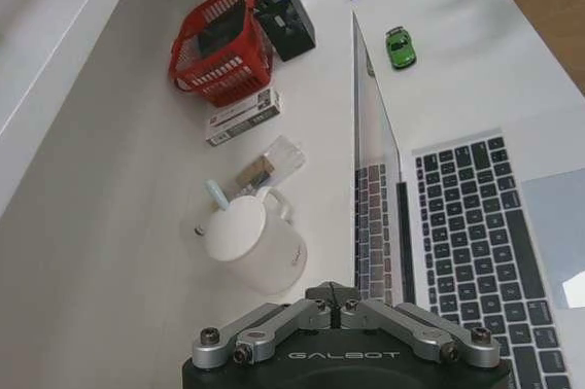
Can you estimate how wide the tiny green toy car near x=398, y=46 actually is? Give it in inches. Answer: I'd put it at 1.5in.
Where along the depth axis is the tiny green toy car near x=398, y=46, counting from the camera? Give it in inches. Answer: The tiny green toy car near x=398, y=46 sits about 24.7in away.
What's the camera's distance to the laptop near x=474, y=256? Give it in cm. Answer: Estimated at 39.1cm.
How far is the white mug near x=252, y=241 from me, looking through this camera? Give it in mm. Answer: I'd estimate 425mm.
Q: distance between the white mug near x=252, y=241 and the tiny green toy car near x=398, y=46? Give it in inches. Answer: The distance is about 15.8in.
